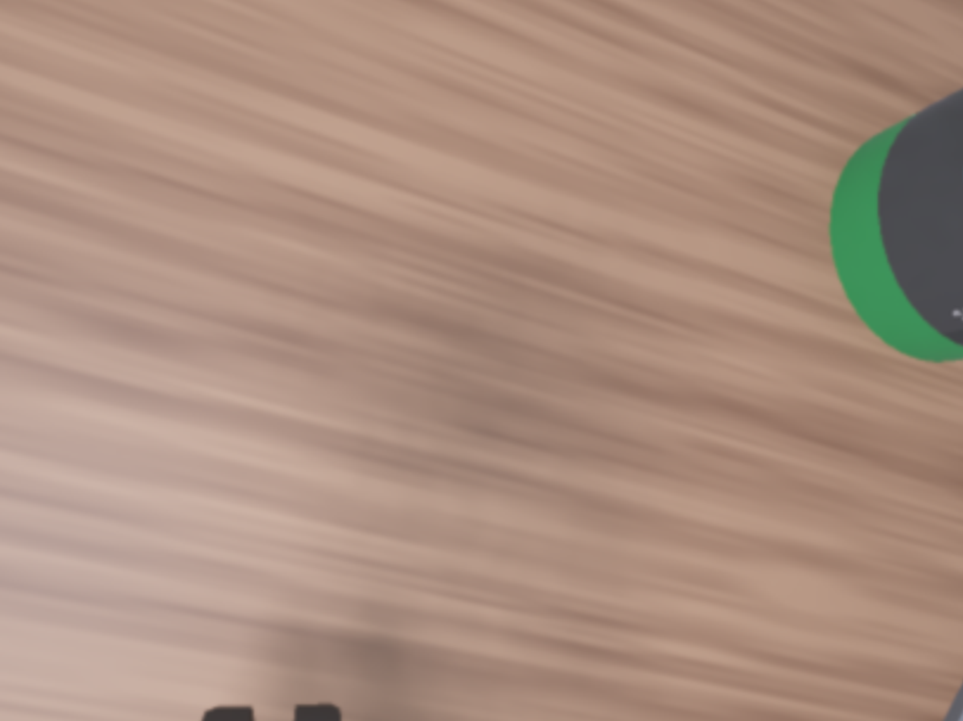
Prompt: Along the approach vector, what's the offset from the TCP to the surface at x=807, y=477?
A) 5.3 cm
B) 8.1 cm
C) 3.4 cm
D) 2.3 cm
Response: B

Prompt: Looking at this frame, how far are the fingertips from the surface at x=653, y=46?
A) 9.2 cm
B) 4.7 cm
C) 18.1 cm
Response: C

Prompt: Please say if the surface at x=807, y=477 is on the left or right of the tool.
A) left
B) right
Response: B

